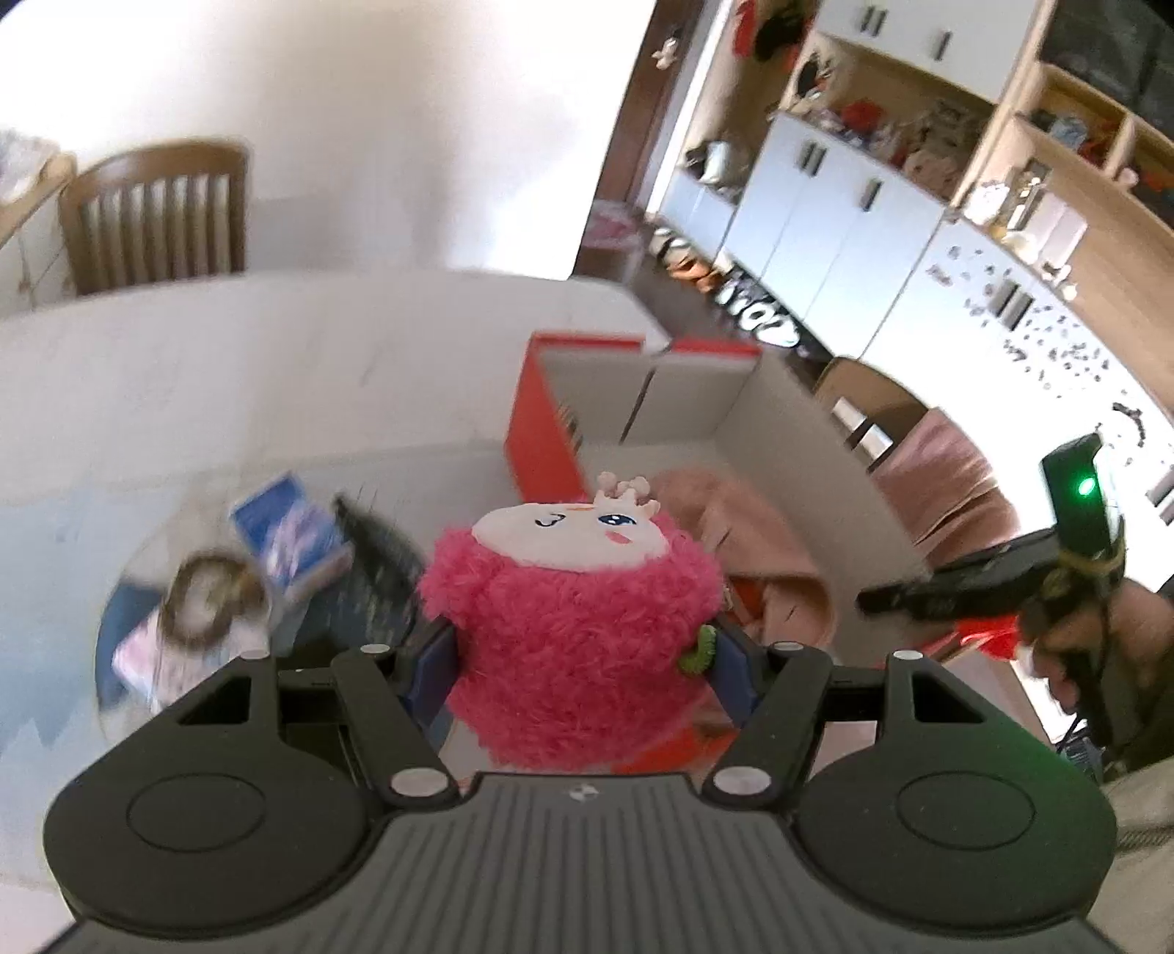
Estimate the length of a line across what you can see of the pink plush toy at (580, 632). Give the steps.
Actual span ≈ 6.6 cm
Edges: (460, 661), (722, 598)
Span in the image = √((722 − 460)² + (661 − 598)²) = 269 px
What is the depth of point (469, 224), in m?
1.227
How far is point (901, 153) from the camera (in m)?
1.735
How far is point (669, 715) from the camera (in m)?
0.127
